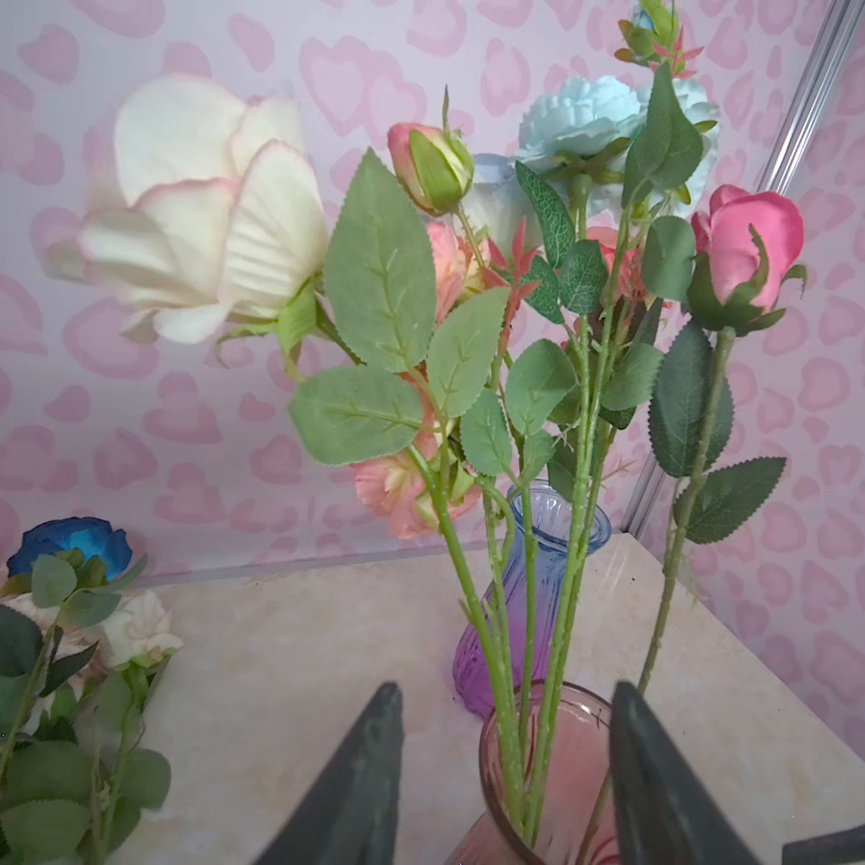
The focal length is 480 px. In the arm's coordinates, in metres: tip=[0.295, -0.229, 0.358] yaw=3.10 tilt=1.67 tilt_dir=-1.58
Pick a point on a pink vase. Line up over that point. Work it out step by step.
Pink vase: pixel (581, 764)
Spot straight below the gripper: below the image
Gap right in the image ≈ 0.093 m
Gap up in the image ≈ 0.122 m
Image right, in the arm's axes = (cos(yaw), sin(yaw)) = (cos(3.10), sin(3.10)) = (-0.999, 0.042)
Image up, in the arm's axes = (-sin(yaw), cos(yaw)) = (-0.042, -0.999)
Move = gap right * image right + gap up * image up = 0.093 * (-0.999, 0.042) + 0.122 * (-0.042, -0.999) = (-0.098, -0.118) m
Target = tip + move = (0.295, -0.229) + (-0.098, -0.118) = (0.197, -0.347) m
Length of the move = sqrt((-0.098)^2 + (-0.118)^2) = 0.153 m
Lined up before moving (within 0.02 m)? 0.153 >= 0.02, so no
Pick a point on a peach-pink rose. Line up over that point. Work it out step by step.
Peach-pink rose: pixel (768, 211)
Spot straight below the gripper: below the image
Gap right in the image ≈ 0.090 m
Gap up in the image ≈ 0.161 m
Image right, in the arm's axes = (cos(yaw), sin(yaw)) = (cos(3.10), sin(3.10)) = (-0.999, 0.042)
Image up, in the arm's axes = (-sin(yaw), cos(yaw)) = (-0.042, -0.999)
Move = gap right * image right + gap up * image up = 0.090 * (-0.999, 0.042) + 0.161 * (-0.042, -0.999) = (-0.097, -0.157) m
Target = tip + move = (0.295, -0.229) + (-0.097, -0.157) = (0.198, -0.386) m
Length of the move = sqrt((-0.097)^2 + (-0.157)^2) = 0.185 m
Lined up before moving (within 0.02 m)? 0.185 >= 0.02, so no
